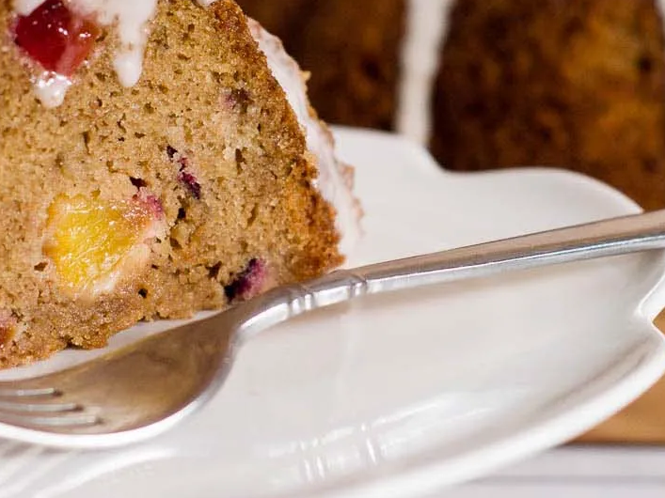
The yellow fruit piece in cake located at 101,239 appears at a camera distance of 33.2 centimeters.
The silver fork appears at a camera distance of 30.4 centimeters.
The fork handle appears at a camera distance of 32.2 centimeters.
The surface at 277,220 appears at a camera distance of 33.7 centimeters.
